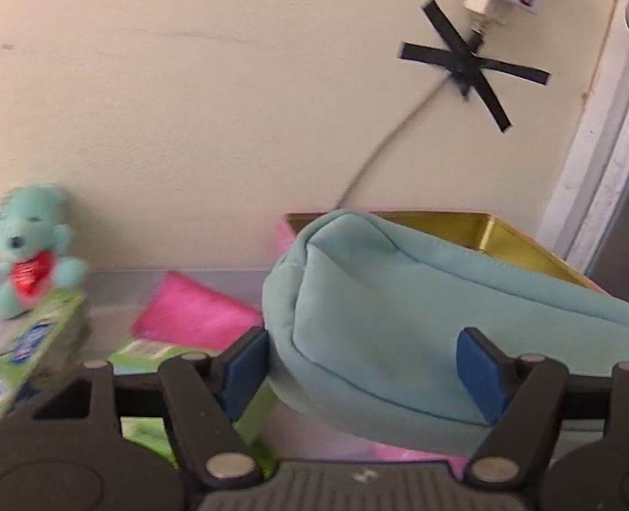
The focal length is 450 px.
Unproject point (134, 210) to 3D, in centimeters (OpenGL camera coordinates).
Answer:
(-17.6, 4.1, -41.1)

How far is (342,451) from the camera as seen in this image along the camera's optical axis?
0.950ft

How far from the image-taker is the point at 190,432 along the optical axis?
0.072 meters

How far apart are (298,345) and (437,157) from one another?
1.430ft

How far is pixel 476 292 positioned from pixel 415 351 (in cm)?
5.0

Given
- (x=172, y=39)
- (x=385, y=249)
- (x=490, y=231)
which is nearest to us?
(x=385, y=249)

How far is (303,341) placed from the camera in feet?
0.395

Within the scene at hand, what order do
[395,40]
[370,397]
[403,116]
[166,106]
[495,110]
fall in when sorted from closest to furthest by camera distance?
[370,397]
[166,106]
[395,40]
[403,116]
[495,110]

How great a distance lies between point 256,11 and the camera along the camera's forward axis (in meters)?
0.350

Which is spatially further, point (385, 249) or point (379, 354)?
point (385, 249)

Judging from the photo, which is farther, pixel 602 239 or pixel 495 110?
pixel 602 239

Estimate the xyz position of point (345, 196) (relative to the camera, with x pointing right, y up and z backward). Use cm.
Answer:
(3.3, 6.5, -49.0)

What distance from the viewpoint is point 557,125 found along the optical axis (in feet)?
1.809

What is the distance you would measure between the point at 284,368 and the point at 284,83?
0.337m

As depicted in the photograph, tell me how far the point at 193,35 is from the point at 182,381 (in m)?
0.341

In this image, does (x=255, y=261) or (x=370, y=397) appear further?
(x=255, y=261)

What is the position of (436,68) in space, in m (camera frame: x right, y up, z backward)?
(0.129, 0.201, -0.442)

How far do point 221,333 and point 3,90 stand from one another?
0.284 metres

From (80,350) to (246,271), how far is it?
0.203 m

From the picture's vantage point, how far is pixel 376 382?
12.1 cm

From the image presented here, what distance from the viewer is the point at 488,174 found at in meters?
0.551

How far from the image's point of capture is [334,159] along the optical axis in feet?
1.508

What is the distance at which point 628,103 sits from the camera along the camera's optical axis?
0.512 metres
